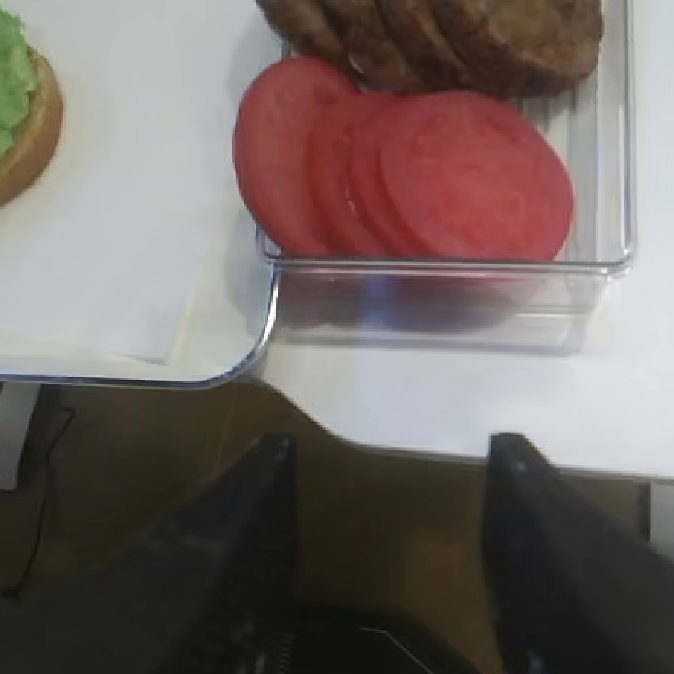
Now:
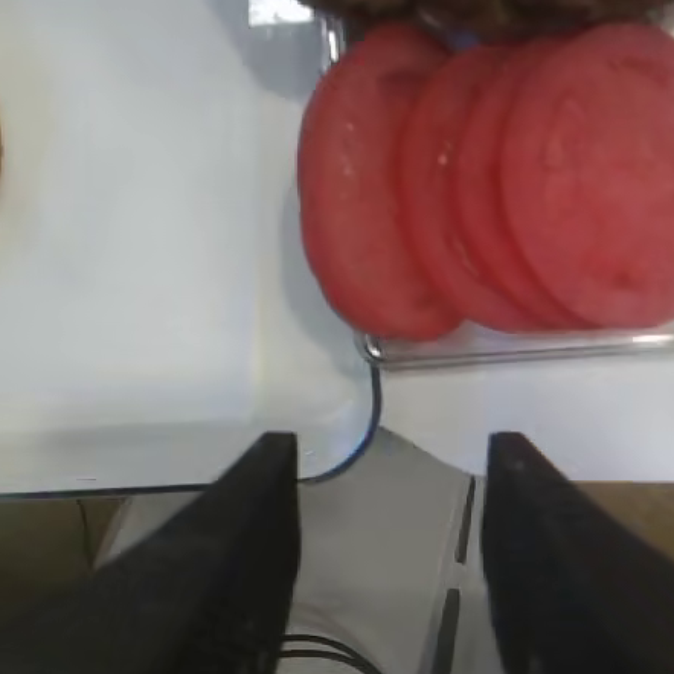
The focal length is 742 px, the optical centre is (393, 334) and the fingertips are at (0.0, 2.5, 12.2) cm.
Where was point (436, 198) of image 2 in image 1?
[335, 156]
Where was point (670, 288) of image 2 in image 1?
[506, 254]
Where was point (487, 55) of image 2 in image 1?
[390, 98]
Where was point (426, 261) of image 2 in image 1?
[320, 194]
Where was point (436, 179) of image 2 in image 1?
[337, 146]
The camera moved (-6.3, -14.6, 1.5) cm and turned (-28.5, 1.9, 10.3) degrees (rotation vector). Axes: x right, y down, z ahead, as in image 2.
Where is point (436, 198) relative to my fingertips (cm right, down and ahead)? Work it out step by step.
Same point in image 1: (335, 156)
Lens distortion: small
Corrected for the turn = (335, 156) rotated by (28.5, -1.9, -10.3) degrees = (207, -311)
Shift in y = -311 - 198 = -509 px
Pixels from centre = -311 - 334 = -645 px
Depth = (focal length · move down - pixels from centre · move ahead) / shift = (742 · (-14.6) - (-645) · 1.5) / (-509) = (-10833.2 - (-967.5)) / (-509) = -9865.7 / (-509) = 19.4 cm
Right of the camera = (x - centre x) · depth / focal length = (436 - 393) · 19.4 / 742 = 1.1 cm
Down from the camera = (y - centre y) · depth / focal length = (198 - 334) · 19.4 / 742 = -3.6 cm
From the fingertips = (right, down, depth) - fingertips = (1.1, -3.6, 19.4) - (0.0, 2.5, 12.2) = (1.1, -6.1, 7.2) cm
Would closing now pinch that exact spot? no
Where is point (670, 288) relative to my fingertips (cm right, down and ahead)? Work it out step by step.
Same point in image 1: (506, 254)
Lens distortion: small
Corrected for the turn = (506, 254) rotated by (28.5, -1.9, -10.3) degrees = (444, -198)
Shift in y = -198 - 288 = -486 px
Pixels from centre = -198 - 334 = -532 px
Depth = (focal length · move down - pixels from centre · move ahead) / shift = (742 · (-14.6) - (-532) · 1.5) / (-486) = (-10833.2 - (-798)) / (-486) = -10035.2 / (-486) = 20.6 cm
Right of the camera = (x - centre x) · depth / focal length = (670 - 393) · 20.6 / 742 = 7.7 cm
Down from the camera = (y - centre y) · depth / focal length = (288 - 334) · 20.6 / 742 = -1.3 cm
From the fingertips = (right, down, depth) - fingertips = (7.7, -1.3, 20.6) - (0.0, 2.5, 12.2) = (7.7, -3.8, 8.4) cm
Would closing now pinch that exact spot? no
